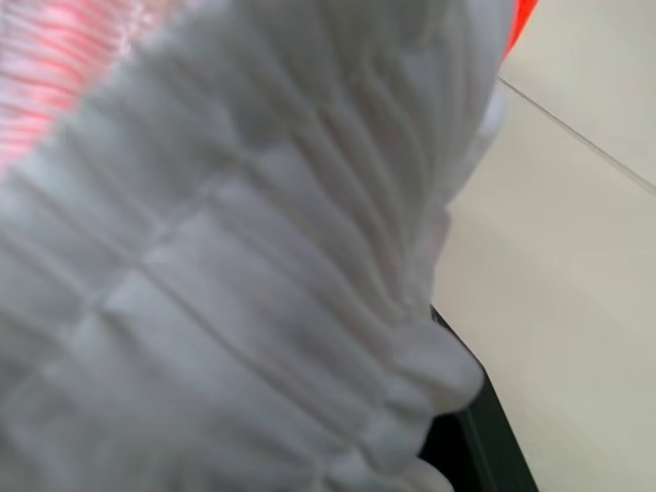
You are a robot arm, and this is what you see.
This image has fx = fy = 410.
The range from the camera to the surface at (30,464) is 3 inches.
